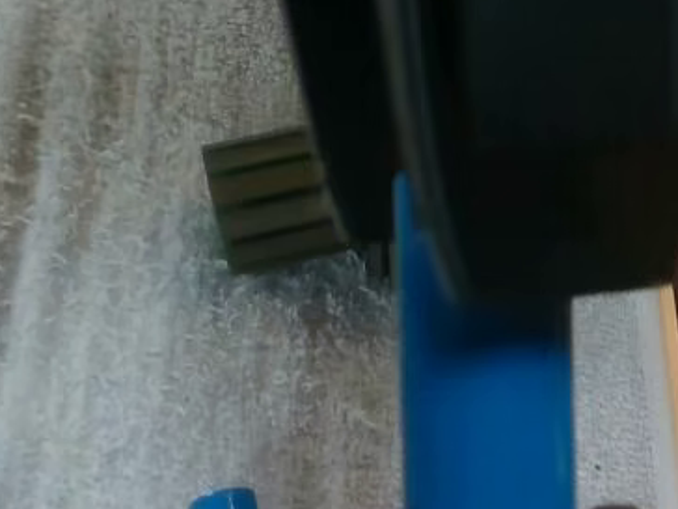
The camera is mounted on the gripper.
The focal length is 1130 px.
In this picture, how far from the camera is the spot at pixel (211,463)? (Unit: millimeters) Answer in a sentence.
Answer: In camera coordinates, the spot at pixel (211,463) has a depth of 328 mm.
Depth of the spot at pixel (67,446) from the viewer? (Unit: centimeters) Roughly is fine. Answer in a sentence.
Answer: The camera sees the spot at pixel (67,446) at a depth of 33 cm.
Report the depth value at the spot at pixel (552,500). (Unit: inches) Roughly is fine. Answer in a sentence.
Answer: The distance between the lens and the spot at pixel (552,500) is 4 in.
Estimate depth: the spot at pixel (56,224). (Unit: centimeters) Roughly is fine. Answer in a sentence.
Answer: From where the picture was taken, the spot at pixel (56,224) is about 37 cm away.
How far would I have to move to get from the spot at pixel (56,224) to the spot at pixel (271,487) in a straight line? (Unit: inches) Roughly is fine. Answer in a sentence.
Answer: The 3D distance between the spot at pixel (56,224) and the spot at pixel (271,487) comes to 4 in.
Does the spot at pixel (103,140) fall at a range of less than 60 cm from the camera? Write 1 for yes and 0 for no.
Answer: 1
